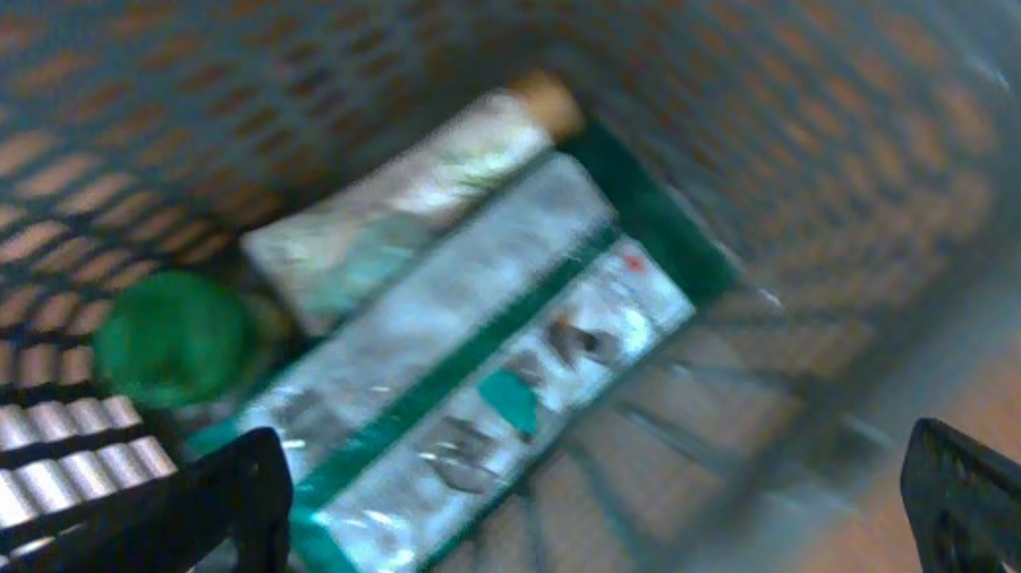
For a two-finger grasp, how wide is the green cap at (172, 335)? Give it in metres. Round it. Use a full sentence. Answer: The real-world width of the green cap at (172, 335) is close to 0.07 metres.
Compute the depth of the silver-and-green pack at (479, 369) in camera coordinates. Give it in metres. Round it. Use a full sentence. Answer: In camera coordinates, the silver-and-green pack at (479, 369) has a depth of 0.38 metres.
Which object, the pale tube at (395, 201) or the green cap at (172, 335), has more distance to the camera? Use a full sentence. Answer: Of the pale tube at (395, 201) and the green cap at (172, 335), the one sitting further away is the pale tube.
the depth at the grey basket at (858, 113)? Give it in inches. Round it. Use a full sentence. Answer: Relative to the camera, the grey basket at (858, 113) sits at a depth of 11 inches.
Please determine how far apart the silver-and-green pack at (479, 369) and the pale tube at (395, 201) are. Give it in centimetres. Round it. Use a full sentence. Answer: As the crow flies, the silver-and-green pack at (479, 369) to the pale tube at (395, 201) is 11 centimetres.
